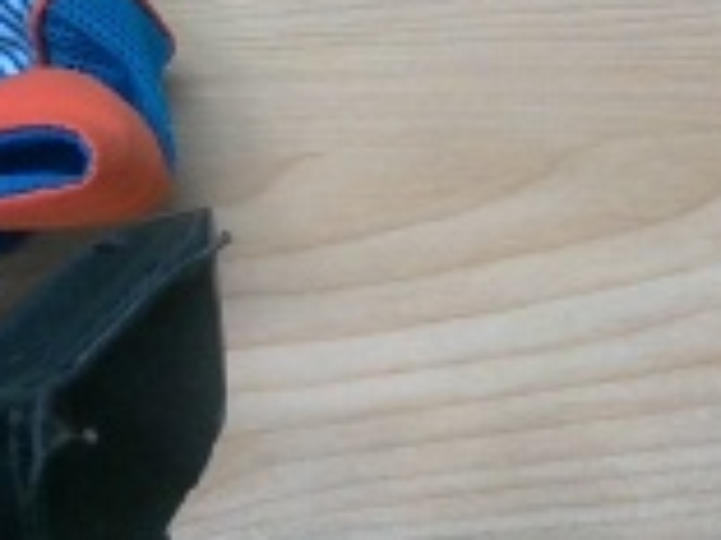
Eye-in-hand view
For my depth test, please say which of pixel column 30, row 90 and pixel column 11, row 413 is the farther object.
pixel column 30, row 90
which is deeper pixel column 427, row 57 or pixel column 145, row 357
pixel column 427, row 57
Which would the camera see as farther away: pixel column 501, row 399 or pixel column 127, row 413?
pixel column 501, row 399
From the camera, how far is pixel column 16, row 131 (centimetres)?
14.9 cm
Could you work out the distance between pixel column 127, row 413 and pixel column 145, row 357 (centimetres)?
0.5 cm
